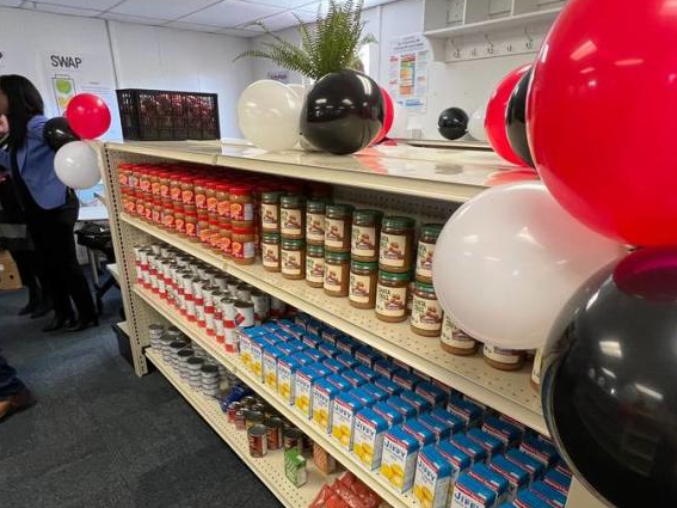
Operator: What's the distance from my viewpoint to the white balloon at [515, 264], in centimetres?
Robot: 69.0 centimeters
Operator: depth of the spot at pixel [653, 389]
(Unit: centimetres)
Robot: 50.6 centimeters
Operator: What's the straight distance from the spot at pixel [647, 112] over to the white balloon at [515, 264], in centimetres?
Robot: 23.7 centimeters
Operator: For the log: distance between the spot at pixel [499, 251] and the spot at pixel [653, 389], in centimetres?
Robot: 25.5 centimeters
